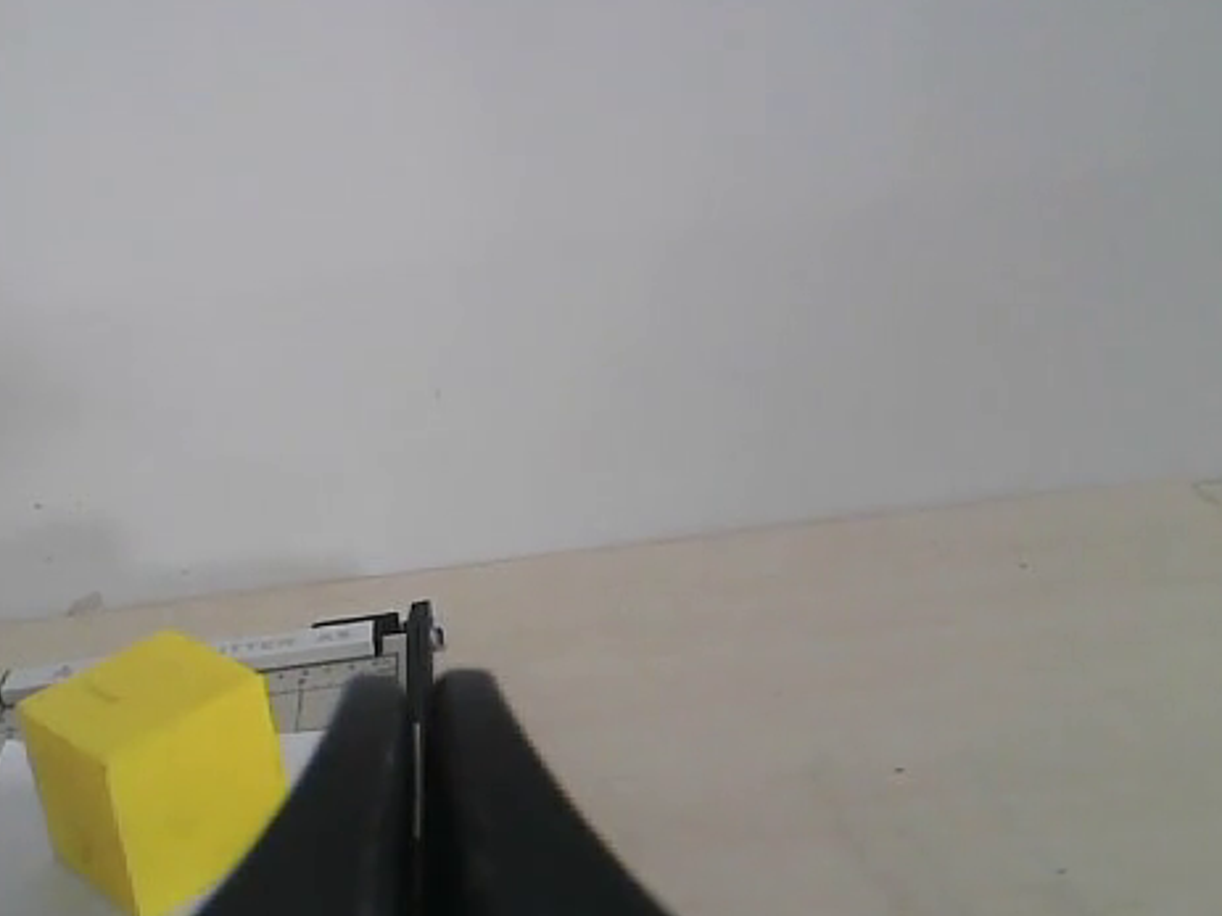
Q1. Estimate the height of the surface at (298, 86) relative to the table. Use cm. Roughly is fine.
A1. about 27 cm

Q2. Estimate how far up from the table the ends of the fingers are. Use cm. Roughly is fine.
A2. about 24 cm

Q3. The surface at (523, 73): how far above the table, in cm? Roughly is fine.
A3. about 26 cm

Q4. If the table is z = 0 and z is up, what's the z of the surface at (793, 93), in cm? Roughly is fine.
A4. about 23 cm

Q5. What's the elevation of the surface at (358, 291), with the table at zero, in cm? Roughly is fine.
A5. about 16 cm

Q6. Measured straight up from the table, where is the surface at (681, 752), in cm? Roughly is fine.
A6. about 0 cm

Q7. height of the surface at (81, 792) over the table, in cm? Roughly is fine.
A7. about 8 cm

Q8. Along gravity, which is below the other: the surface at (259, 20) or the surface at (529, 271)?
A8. the surface at (529, 271)

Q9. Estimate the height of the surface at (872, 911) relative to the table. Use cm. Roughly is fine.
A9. about 0 cm

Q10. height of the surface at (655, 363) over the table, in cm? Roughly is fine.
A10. about 10 cm

